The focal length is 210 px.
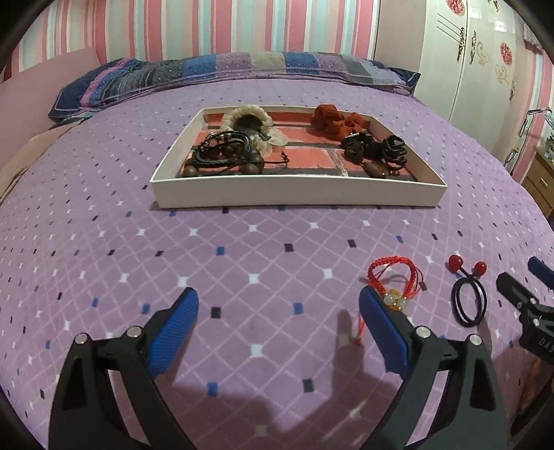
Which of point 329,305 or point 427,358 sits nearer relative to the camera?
point 427,358

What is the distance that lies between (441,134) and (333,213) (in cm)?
58.3

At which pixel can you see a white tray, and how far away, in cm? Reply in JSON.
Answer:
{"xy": [298, 194], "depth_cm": 19.3}

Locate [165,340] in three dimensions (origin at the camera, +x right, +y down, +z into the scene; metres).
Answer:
(-0.047, 0.047, 0.071)

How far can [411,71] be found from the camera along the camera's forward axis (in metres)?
0.844

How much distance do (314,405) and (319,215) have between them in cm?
15.6

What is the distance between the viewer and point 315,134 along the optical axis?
33.2 centimetres

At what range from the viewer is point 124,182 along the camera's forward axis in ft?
0.746

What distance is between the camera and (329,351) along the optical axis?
0.110 m

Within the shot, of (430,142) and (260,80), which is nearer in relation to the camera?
(430,142)

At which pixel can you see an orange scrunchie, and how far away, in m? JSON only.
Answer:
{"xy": [334, 121], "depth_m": 0.303}

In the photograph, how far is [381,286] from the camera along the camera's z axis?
138mm

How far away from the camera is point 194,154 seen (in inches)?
8.52

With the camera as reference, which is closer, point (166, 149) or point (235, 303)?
point (235, 303)

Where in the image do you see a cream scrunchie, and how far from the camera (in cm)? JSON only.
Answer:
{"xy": [246, 119], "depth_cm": 27.4}

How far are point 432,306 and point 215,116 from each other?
41.4cm

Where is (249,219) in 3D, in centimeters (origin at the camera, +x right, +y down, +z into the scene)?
(-2.5, -0.6, 18.8)

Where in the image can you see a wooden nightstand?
(540,180)

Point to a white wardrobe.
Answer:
[485,69]

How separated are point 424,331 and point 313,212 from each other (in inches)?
5.84

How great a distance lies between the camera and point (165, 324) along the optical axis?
0.249 feet

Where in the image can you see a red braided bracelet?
[388,277]

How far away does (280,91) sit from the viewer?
573 mm
